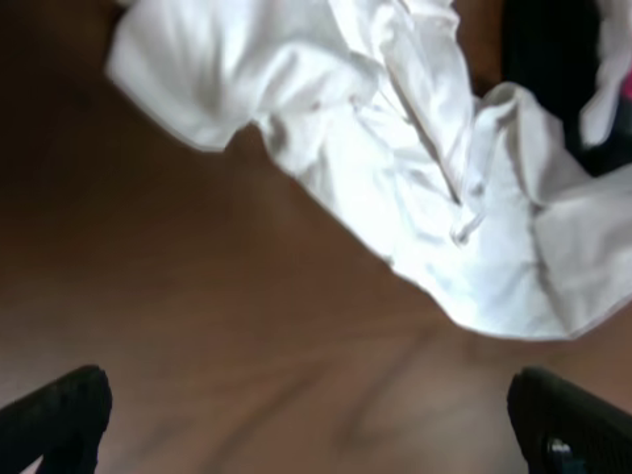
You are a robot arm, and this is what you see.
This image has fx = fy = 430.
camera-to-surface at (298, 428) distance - 235 mm
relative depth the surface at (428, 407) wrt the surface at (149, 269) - 117 mm
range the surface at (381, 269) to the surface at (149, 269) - 152 mm
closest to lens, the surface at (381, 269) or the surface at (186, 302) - the surface at (186, 302)
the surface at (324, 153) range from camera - 217 mm
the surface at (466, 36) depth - 379 mm
